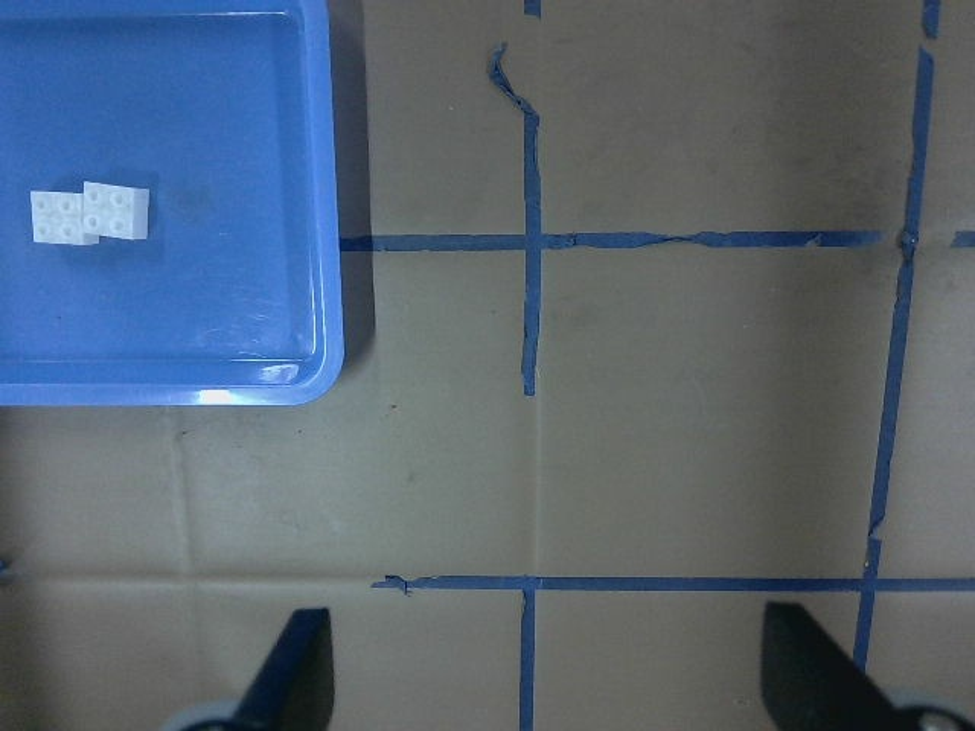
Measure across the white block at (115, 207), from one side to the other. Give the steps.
Actual size ≈ 3.2 cm
Edges: (112, 237), (118, 186)
Apparent size = √((118 - 112)² + (237 - 186)²) = 51 px
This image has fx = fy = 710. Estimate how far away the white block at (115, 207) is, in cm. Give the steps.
Depth = focal length · actual size / apparent size = 710 · 3.2 / 51 = 44.5 cm
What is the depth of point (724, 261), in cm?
45.5
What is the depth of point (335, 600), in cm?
51.7
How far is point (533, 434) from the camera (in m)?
0.484
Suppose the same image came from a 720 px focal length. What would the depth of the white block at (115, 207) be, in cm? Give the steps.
Depth = focal length · actual size / apparent size = 720 · 3.2 / 51 = 45.2 cm
